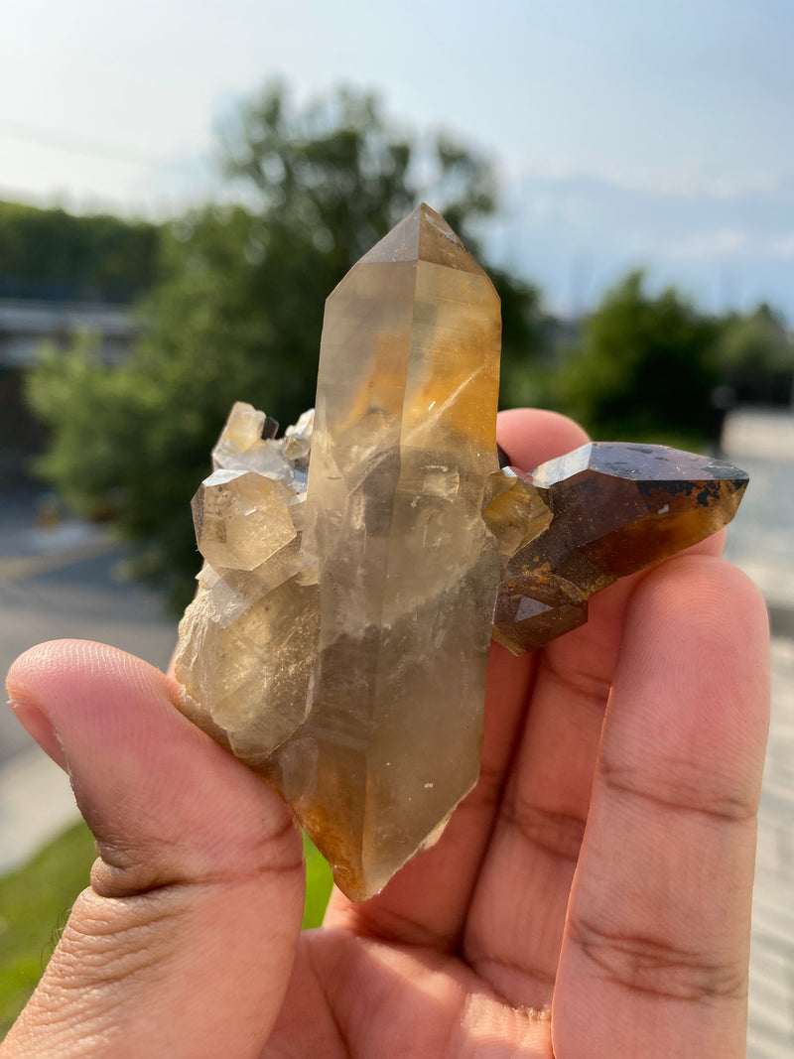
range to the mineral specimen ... 12 centimetres
